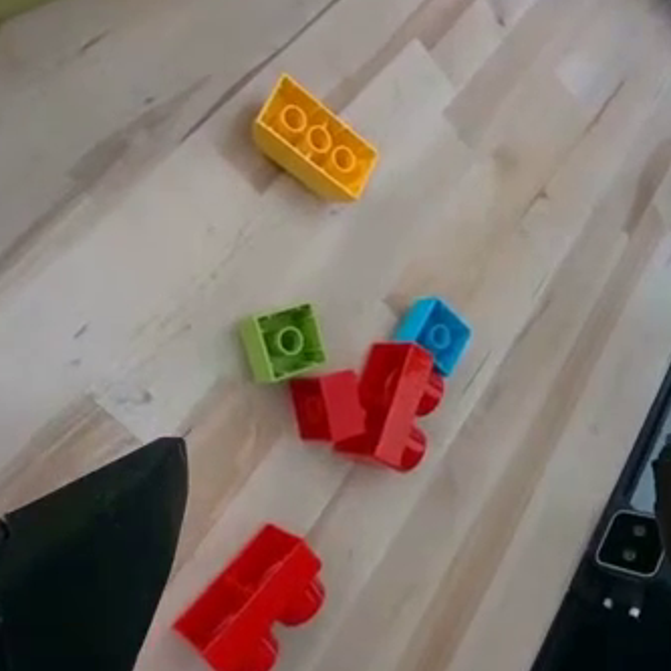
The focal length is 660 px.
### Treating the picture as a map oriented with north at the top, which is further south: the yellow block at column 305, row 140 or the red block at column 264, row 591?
The red block.

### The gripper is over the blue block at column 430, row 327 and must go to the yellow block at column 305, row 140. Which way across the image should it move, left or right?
Left.

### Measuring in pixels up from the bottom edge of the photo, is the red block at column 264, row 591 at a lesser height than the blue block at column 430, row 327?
Yes.

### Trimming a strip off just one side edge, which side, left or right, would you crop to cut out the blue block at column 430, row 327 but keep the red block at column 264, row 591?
Right.

